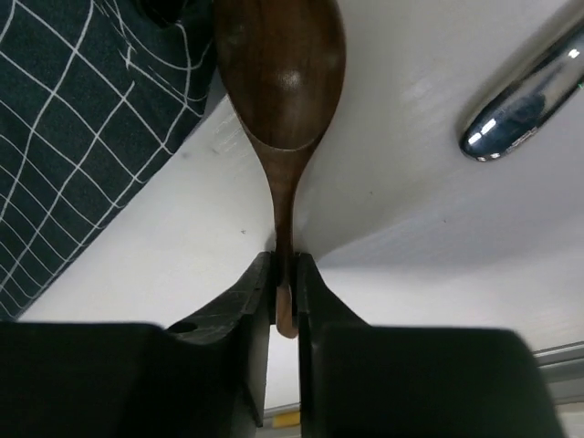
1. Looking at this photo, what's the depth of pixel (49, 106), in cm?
It's about 11.0 cm away.
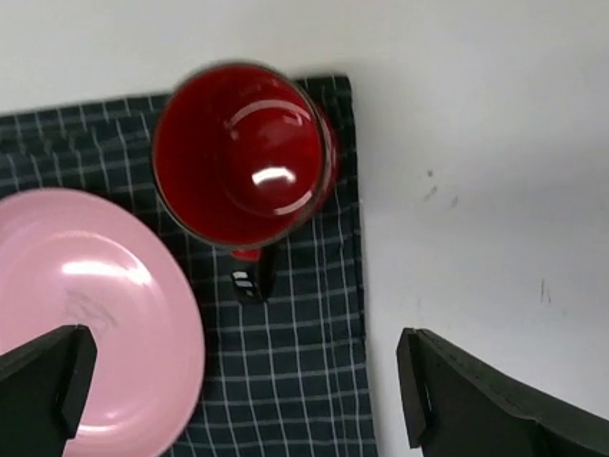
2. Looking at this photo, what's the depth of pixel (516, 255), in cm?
It's about 33.5 cm away.
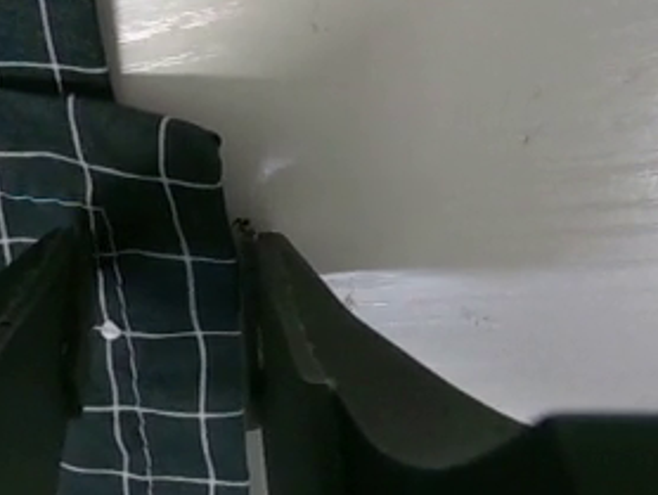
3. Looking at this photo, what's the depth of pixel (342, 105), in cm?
It's about 13.4 cm away.
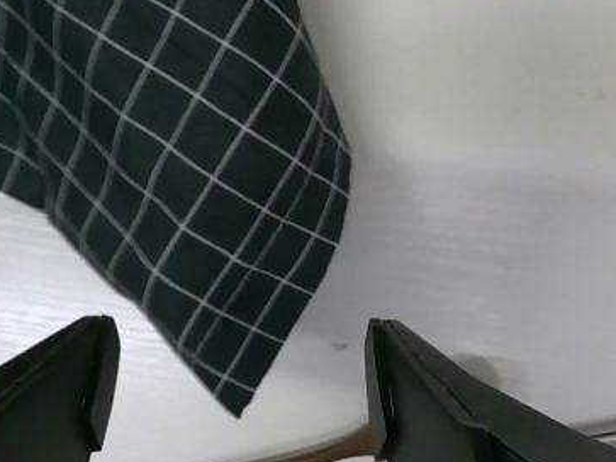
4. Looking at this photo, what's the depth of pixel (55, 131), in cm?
It's about 21.6 cm away.
